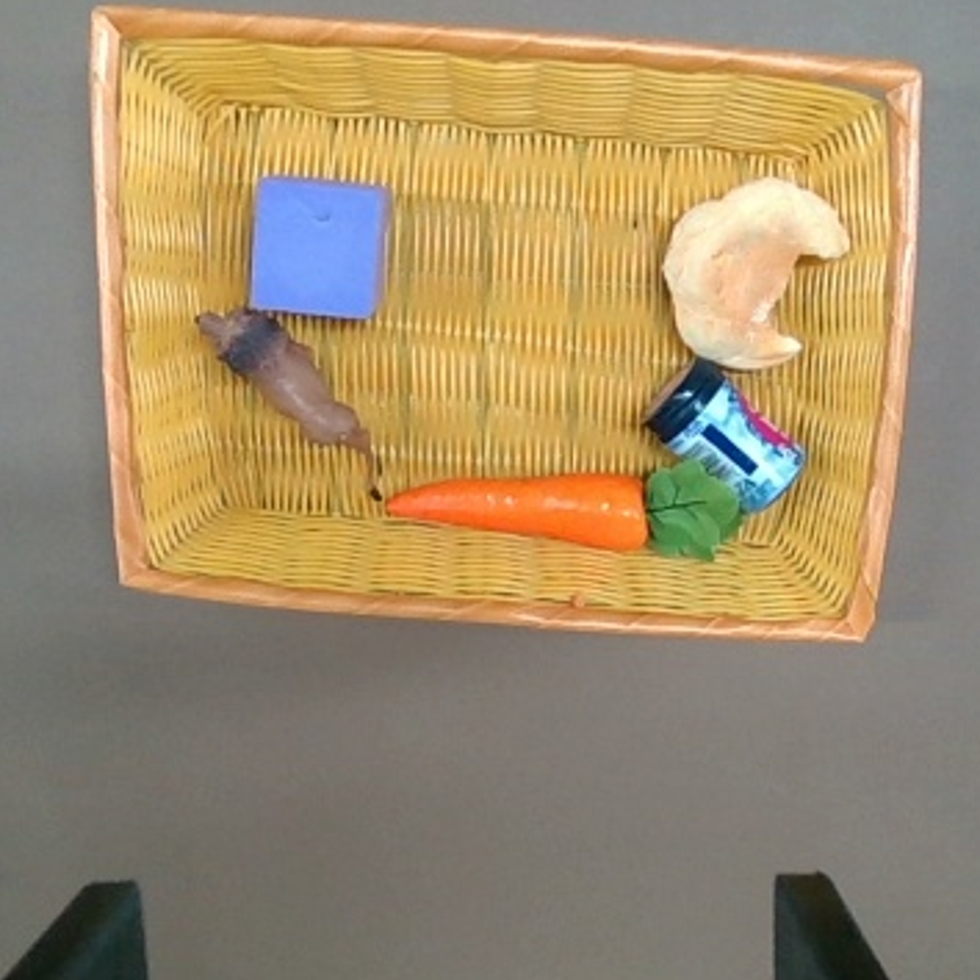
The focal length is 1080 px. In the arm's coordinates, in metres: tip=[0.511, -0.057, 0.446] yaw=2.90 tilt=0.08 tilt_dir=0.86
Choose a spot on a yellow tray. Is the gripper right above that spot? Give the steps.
Yellow tray: at (499, 45)
Going straight down, the gripper lands at: (536, 461)
Offset right in the image ≈ -0.013 m
Offset up in the image ≈ 0.206 m
Image right, in the arm's axes = (cos(yaw), sin(yaw)) = (cos(2.90), sin(2.90)) = (-0.971, 0.239)
Image up, in the arm's axes = (-sin(yaw), cos(yaw)) = (-0.239, -0.971)
Move = offset right × image right + offset up × image up = -0.013 × (-0.971, 0.239) + 0.206 × (-0.239, -0.971) = (-0.037, -0.203) m
Target = tip + move = (0.511, -0.057) + (-0.037, -0.203) = (0.474, -0.260) m
Length of the move = √((-0.037)² + (-0.203)²) = 0.206 m
Lined up (within 0.02 m)? 0.206 ≥ 0.02, so no
